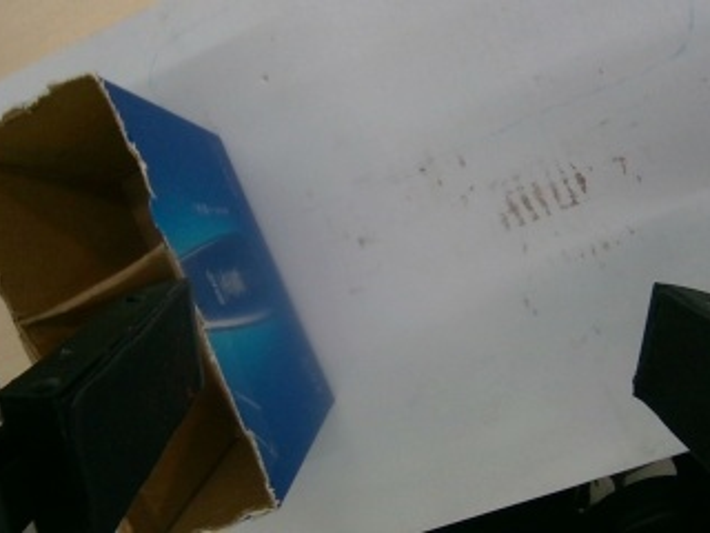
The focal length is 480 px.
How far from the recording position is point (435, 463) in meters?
0.41

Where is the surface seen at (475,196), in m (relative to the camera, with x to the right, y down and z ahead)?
(0.098, -0.056, 0.386)

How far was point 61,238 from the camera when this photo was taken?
0.32 metres

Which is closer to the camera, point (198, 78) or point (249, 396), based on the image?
point (249, 396)

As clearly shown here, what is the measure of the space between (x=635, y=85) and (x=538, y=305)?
185 millimetres

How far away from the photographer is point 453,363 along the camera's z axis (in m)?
0.40

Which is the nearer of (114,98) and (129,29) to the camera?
(114,98)

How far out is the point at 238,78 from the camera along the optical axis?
400mm

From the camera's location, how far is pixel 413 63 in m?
0.38

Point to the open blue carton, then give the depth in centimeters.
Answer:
(240,283), 32.3 centimeters

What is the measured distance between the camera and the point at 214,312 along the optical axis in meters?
0.27

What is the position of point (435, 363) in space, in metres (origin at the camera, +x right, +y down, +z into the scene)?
(0.068, 0.081, 0.403)

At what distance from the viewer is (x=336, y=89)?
0.39 m

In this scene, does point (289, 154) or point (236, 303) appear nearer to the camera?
point (236, 303)

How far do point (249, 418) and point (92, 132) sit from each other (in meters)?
0.21

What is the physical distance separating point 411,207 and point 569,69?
161 millimetres

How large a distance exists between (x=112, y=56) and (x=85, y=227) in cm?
16.1

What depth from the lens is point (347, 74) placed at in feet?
1.28
